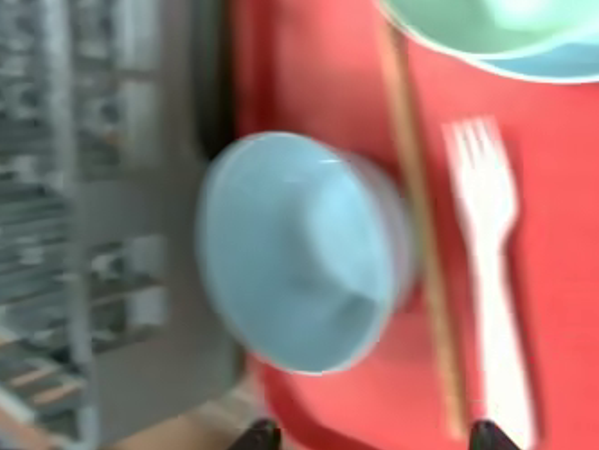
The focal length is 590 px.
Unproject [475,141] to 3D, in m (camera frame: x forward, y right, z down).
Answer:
(0.258, 0.081, -0.038)

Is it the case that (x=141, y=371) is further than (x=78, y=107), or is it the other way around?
(x=141, y=371)

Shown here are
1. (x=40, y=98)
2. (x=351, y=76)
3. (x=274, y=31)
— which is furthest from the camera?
(x=40, y=98)

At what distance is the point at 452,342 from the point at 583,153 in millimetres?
113

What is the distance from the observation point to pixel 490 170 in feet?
0.834

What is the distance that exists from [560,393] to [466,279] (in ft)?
0.221

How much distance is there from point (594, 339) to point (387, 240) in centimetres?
10.1

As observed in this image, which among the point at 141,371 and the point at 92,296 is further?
the point at 141,371

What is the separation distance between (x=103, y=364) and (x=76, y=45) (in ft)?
0.539

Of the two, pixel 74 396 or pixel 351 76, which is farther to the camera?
pixel 74 396

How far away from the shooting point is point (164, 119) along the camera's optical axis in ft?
1.059

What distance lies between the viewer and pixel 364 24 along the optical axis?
0.938ft

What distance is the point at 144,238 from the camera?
0.331 meters

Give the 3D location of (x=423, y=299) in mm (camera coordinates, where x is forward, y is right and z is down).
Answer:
(294, 64, 38)

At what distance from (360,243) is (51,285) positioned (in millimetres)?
253

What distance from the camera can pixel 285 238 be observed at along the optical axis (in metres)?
0.337

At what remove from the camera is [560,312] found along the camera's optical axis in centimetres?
24.8

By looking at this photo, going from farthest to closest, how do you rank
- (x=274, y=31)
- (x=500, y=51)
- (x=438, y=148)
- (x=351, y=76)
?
(x=274, y=31) → (x=351, y=76) → (x=438, y=148) → (x=500, y=51)

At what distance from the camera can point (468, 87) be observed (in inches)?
10.11

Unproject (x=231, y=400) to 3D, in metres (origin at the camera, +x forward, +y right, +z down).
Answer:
(0.415, -0.046, 0.123)

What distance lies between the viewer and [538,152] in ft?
0.792

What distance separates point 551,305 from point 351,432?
0.153 m

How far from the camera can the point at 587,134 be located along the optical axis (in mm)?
227
